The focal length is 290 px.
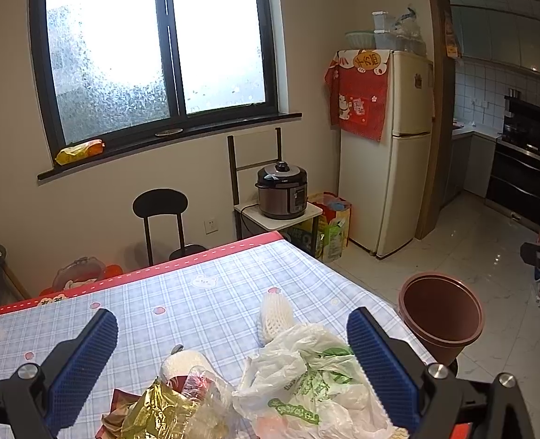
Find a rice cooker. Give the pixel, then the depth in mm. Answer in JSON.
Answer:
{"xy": [282, 192], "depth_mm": 1487}

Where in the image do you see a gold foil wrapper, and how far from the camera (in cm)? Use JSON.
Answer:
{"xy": [158, 422], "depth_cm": 28.6}

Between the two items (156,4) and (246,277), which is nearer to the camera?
(246,277)

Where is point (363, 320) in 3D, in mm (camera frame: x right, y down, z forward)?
(38, 39, 104)

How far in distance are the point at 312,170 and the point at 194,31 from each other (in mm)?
1245

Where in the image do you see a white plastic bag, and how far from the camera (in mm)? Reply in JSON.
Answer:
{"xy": [307, 390], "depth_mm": 362}

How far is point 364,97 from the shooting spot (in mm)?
1617

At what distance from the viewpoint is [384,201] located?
1.76m

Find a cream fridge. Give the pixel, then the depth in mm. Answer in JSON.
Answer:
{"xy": [386, 151], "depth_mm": 1620}

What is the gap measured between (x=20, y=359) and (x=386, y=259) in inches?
81.77

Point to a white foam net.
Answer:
(274,317)

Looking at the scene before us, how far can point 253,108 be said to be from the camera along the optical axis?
177.2 centimetres

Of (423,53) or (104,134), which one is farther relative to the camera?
(423,53)

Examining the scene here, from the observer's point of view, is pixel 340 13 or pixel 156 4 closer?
pixel 156 4

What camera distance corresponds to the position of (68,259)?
1248mm

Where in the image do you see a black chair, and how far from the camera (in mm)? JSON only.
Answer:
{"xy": [160, 203], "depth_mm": 1164}

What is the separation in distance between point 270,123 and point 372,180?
747 mm

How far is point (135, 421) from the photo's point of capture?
0.923 ft

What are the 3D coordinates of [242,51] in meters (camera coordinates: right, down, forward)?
(-0.143, -1.067, 1.599)

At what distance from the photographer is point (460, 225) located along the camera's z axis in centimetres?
232.4

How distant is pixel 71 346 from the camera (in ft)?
0.23

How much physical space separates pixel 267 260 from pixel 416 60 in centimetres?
153.5

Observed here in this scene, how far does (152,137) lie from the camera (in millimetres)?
1370
